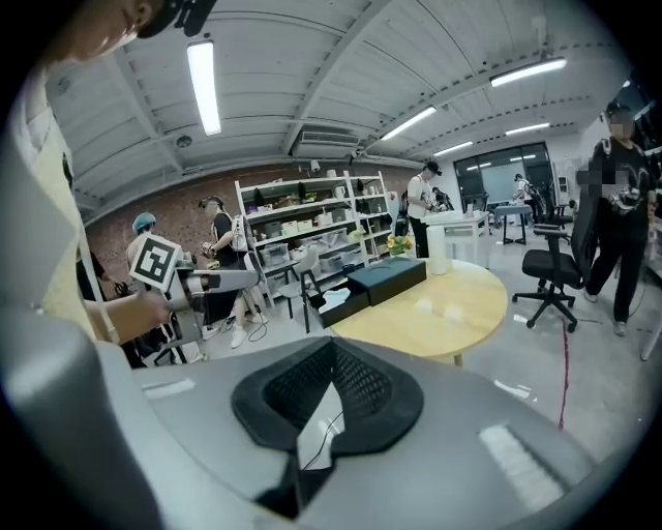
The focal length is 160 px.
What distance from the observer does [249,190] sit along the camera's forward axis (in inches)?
82.29

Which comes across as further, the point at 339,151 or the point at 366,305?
the point at 339,151

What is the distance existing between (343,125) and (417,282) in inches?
126.41

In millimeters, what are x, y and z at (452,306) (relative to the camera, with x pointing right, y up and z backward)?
(296, -113, -327)

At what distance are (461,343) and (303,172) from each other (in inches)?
131.04

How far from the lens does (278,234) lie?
2377 millimetres

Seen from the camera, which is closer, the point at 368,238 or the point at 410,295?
the point at 410,295

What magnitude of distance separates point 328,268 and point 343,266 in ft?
0.96

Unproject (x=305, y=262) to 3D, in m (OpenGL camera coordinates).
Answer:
(-0.327, -0.009, -1.768)

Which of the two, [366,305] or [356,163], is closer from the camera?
[366,305]

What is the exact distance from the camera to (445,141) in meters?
3.07

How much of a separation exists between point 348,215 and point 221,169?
255.2 centimetres

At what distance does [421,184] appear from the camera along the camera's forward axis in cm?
185.5

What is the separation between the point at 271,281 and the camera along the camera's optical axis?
94.08 inches

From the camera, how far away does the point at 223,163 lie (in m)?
2.26

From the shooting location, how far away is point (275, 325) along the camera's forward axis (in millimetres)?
1787

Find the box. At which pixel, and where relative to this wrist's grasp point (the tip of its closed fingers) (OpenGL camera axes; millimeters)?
[389,277], offset (171, 5, -340)

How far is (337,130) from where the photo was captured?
2.56 m
